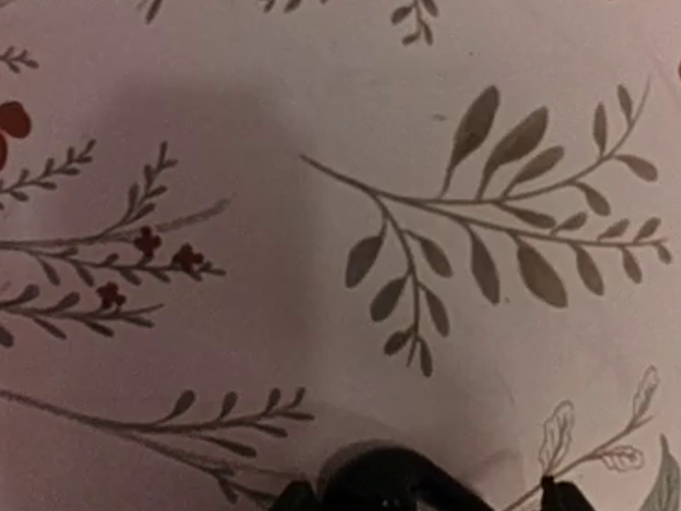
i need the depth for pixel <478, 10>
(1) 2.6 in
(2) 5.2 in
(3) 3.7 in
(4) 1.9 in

3

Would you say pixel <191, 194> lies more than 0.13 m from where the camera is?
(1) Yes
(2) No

2

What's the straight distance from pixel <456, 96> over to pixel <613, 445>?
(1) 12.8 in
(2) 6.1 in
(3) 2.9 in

3

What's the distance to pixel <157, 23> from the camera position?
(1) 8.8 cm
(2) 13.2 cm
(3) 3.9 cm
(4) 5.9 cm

1

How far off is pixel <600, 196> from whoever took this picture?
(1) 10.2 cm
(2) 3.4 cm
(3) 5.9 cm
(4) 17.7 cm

1

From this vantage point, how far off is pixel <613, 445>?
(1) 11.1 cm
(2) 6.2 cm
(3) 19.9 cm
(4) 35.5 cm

1

